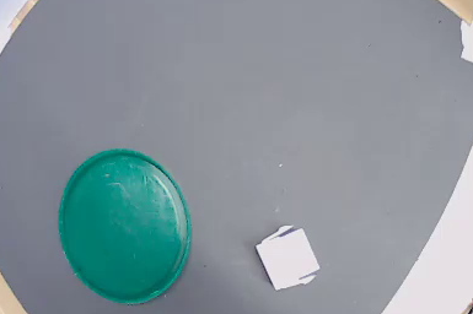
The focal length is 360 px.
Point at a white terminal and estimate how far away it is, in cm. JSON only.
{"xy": [288, 259], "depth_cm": 16.4}
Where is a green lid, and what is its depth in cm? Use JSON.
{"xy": [123, 223], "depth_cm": 17.2}
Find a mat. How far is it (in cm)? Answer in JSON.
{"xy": [240, 52], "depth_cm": 19.3}
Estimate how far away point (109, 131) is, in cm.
18.4
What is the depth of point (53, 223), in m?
0.175
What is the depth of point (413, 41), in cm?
19.7
